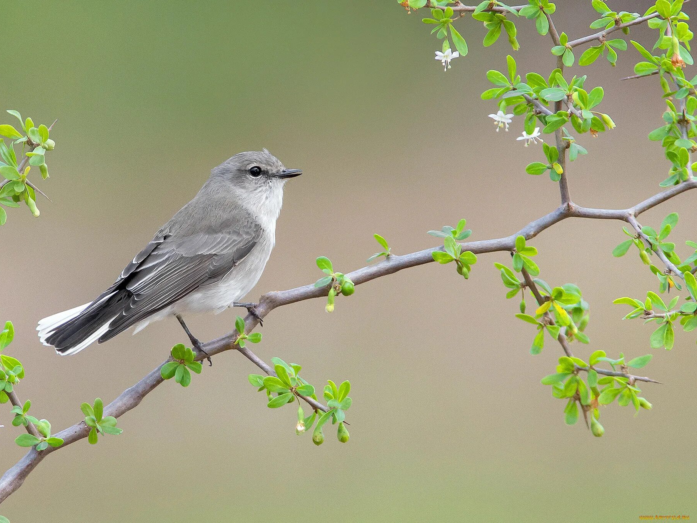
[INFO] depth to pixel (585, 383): 27.4 centimetres
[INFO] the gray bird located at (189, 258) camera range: 43.4 centimetres
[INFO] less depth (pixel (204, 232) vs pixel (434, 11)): pixel (434, 11)
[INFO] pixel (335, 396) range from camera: 30.4 centimetres
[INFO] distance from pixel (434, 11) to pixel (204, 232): 16.8 centimetres
